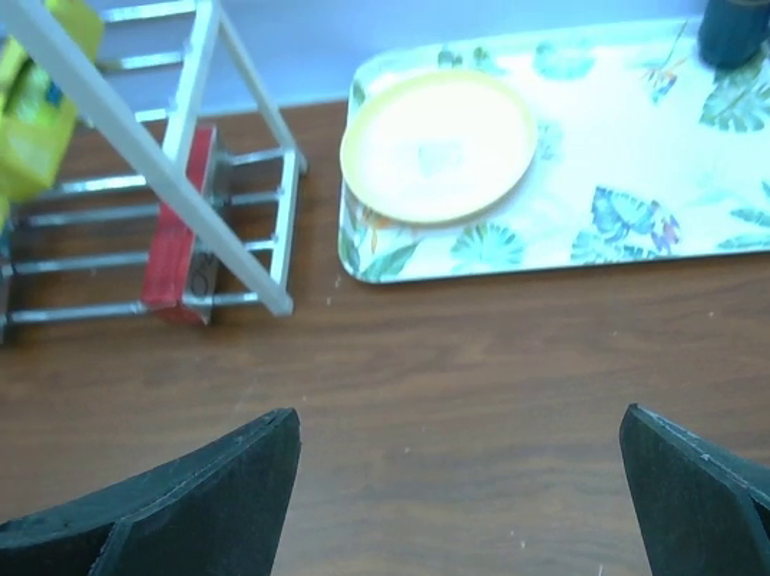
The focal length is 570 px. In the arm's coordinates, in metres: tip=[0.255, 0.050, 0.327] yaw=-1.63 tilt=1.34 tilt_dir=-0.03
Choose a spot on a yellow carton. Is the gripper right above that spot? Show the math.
Yellow carton: at (32, 113)
Spot straight below the gripper: (512, 560)
Gap right in the image ≈ -0.296 m
Gap up in the image ≈ 0.253 m
Image right, in the arm's axes = (cos(yaw), sin(yaw)) = (cos(-1.63), sin(-1.63)) = (-0.059, -0.998)
Image up, in the arm's axes = (-sin(yaw), cos(yaw)) = (0.998, -0.059)
Move = gap right * image right + gap up * image up = -0.296 * (-0.059, -0.998) + 0.253 * (0.998, -0.059) = (0.270, 0.280) m
Goal = tip + move = (0.255, 0.050) + (0.270, 0.280) = (0.525, 0.330) m
Distance to move = sqrt(0.270^2 + 0.280^2) = 0.389 m
Lined up (within 0.02 m)? 0.389 >= 0.02, so no
